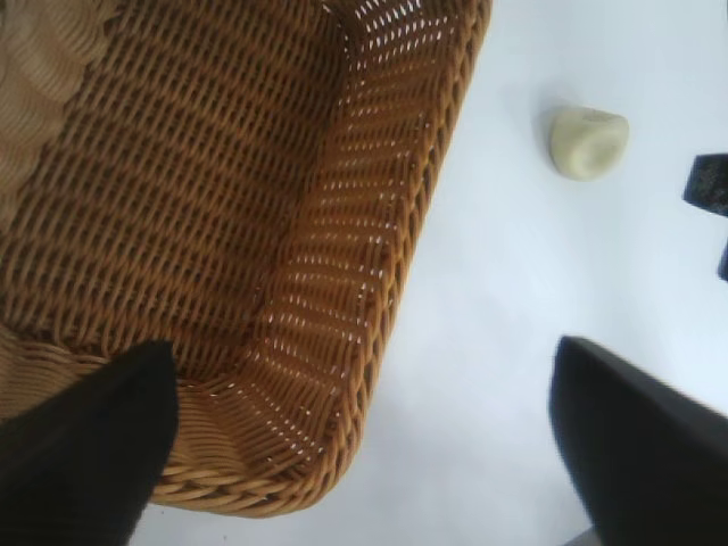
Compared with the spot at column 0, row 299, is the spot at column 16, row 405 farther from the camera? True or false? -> false
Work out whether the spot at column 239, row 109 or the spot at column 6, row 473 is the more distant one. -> That's the spot at column 239, row 109.
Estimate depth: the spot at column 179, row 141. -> Close to 28.2 centimetres.
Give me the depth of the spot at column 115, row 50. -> Approximately 26.3 centimetres.
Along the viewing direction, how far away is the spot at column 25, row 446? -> The spot at column 25, row 446 sits about 7.8 centimetres away.
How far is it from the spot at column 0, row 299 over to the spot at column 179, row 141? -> I'd say 10.2 centimetres.
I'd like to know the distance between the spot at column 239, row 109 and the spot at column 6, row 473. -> About 24.8 centimetres, straight-line.
